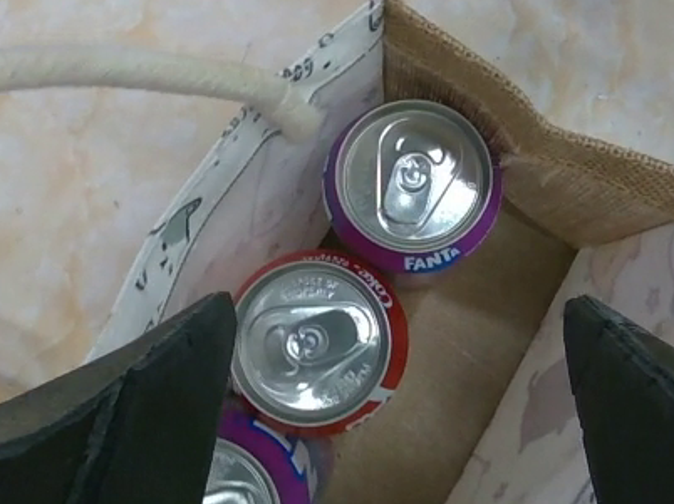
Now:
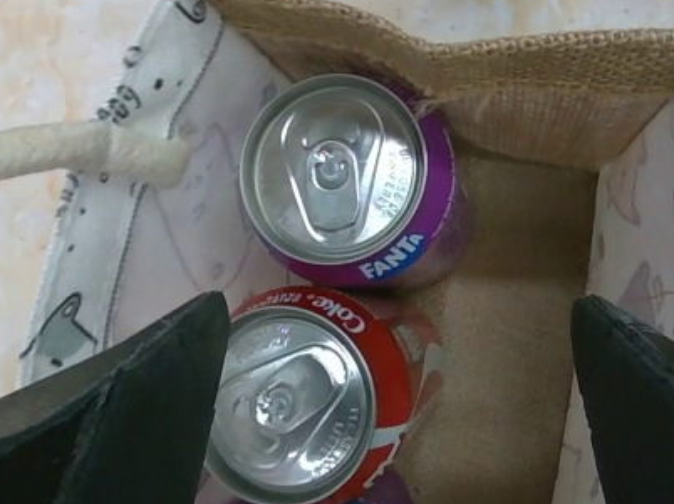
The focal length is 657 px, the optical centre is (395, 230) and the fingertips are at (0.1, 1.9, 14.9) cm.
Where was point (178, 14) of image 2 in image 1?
[367, 21]
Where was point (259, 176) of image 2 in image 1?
[350, 157]
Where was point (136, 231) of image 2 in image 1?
[249, 165]
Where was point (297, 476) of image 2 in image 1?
[302, 402]
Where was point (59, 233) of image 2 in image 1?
[217, 149]
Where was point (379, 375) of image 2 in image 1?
[394, 346]
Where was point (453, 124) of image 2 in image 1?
[505, 177]
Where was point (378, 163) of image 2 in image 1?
[450, 185]
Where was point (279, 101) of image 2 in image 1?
[390, 107]
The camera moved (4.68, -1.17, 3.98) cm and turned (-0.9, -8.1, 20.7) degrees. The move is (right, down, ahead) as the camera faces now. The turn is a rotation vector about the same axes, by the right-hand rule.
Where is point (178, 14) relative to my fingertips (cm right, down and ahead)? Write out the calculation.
Match in image 1: (367, 21)
Lens distortion: small
Without the rotation = (367, 21) rotated by (0.9, 8.1, -20.7) degrees = (384, 18)
Parallax in x = 384 − 178 = 206 px
Pixels from centre = 384 − 395 = -11 px
Depth = (focal length × move right − pixels from centre × move ahead) ÷ parallax = (657 × 4.68 − (-11) × 3.98) ÷ 206 = (3074.76 − (-43.78)) ÷ 206 = 3118.54 ÷ 206 = 15.1 cm
Right of the camera = (x − centre x) × depth ÷ focal length = (178 − 395) × 15.1 ÷ 657 = -5.0 cm
Down from the camera = (y − centre y) × depth ÷ focal length = (14 − 230) × 15.1 ÷ 657 = -5.0 cm
Offset = (right, down, depth) − fingertips = (-5.0, -5.0, 15.1) − (0.1, 1.9, 14.9) = (-5.1, -6.9, 0.2) cm
If I closed now, would that point be between the fingertips? no
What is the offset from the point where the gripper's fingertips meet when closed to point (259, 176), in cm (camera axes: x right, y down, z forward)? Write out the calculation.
Match in image 1: (350, 157)
Lens distortion: small
Without the rotation = (350, 157) rotated by (0.9, 8.1, -20.7) degrees = (416, 151)
Parallax in x = 416 − 259 = 157 px
Pixels from centre = 416 − 395 = 21 px
Depth = (focal length × move right − pixels from centre × move ahead) ÷ parallax = (657 × 4.68 − 21 × 3.98) ÷ 157 = (3074.76 − 83.58) ÷ 157 = 2991.18 ÷ 157 = 19.1 cm
Right of the camera = (x − centre x) × depth ÷ focal length = (259 − 395) × 19.1 ÷ 657 = -4.0 cm
Down from the camera = (y − centre y) × depth ÷ focal length = (176 − 230) × 19.1 ÷ 657 = -1.6 cm
Offset = (right, down, depth) − fingertips = (-4.0, -1.6, 19.1) − (0.1, 1.9, 14.9) = (-4.1, -3.5, 4.2) cm
If I closed now, would that point be between the fingertips? no
